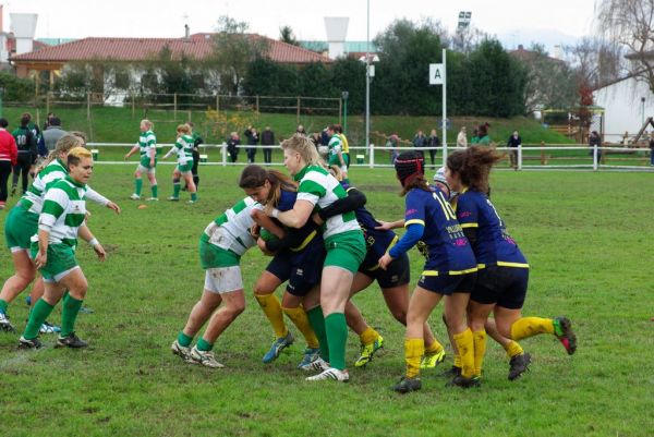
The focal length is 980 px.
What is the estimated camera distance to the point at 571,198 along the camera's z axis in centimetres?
2523

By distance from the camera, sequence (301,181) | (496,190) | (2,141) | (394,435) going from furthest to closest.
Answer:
(496,190) → (2,141) → (301,181) → (394,435)

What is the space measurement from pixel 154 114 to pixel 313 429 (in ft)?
178

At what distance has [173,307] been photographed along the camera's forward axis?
10.7 meters

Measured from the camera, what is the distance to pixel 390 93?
2586 inches

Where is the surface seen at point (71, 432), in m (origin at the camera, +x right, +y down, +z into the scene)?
(-1.63, 1.36, 6.24)

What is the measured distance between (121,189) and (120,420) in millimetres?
20300

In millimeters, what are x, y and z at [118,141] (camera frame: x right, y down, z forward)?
(-11694, -4335, 54969)

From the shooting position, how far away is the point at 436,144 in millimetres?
43281

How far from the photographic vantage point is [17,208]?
9.34 meters

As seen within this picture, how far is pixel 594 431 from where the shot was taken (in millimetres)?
6262

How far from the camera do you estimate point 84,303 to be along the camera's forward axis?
10.9 metres

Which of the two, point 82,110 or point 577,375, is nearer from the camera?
point 577,375

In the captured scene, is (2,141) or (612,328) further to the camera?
(2,141)

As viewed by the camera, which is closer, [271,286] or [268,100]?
[271,286]

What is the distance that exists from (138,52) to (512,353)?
245 ft

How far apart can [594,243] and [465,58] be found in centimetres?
5222

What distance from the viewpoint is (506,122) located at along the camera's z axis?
6619 cm

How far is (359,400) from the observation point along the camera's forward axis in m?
7.02

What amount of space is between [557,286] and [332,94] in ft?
177

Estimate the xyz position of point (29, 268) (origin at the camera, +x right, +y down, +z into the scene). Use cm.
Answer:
(-283, 48, 934)

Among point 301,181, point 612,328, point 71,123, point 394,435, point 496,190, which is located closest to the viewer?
point 394,435

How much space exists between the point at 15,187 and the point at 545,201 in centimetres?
1317
